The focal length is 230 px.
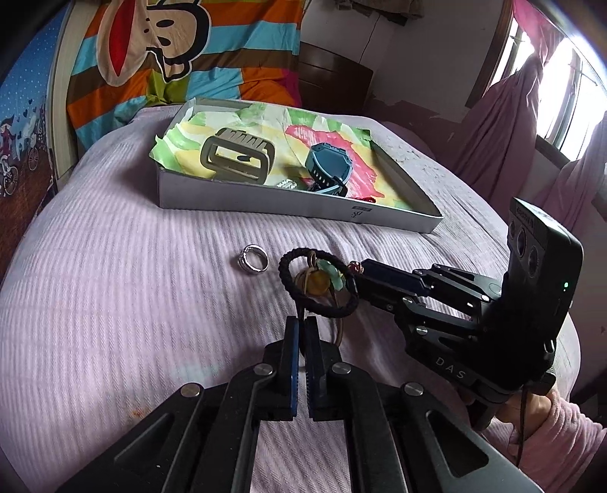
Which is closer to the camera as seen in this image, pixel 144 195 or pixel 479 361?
pixel 479 361

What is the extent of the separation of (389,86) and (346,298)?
72.07 inches

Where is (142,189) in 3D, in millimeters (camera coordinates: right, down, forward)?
(-128, -61, 150)

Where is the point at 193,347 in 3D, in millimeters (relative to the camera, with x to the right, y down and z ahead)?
(-51, 40, 99)

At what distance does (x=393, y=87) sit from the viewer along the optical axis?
47.99 inches

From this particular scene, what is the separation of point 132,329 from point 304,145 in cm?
33.6

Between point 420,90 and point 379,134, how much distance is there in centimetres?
115.4

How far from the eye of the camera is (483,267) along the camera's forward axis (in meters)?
0.262

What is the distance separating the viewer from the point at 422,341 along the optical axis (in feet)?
0.361

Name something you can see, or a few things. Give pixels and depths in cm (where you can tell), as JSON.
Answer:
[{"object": "silver ring", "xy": [255, 259]}, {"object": "grey tray", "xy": [266, 201], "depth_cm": 18.0}, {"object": "black braided hair tie", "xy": [292, 275]}, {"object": "blue watch", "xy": [328, 167]}, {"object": "pink curtain", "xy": [505, 125]}]

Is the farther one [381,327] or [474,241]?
[474,241]

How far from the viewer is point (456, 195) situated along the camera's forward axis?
0.396 metres

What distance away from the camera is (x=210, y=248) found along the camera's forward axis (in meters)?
0.146

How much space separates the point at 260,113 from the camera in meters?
0.318

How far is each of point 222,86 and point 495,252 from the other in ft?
4.056

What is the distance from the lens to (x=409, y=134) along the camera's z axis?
1.057m

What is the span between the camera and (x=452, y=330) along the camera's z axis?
114 mm

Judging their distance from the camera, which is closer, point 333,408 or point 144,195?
point 333,408
